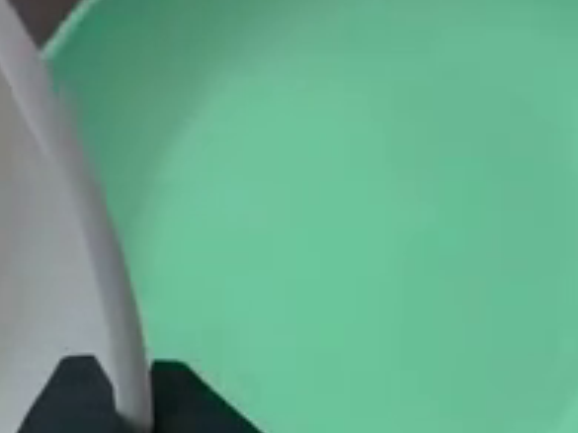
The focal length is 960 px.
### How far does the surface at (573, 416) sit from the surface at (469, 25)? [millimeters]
142mm

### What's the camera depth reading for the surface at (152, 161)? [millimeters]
349mm

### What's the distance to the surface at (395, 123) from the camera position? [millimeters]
368mm

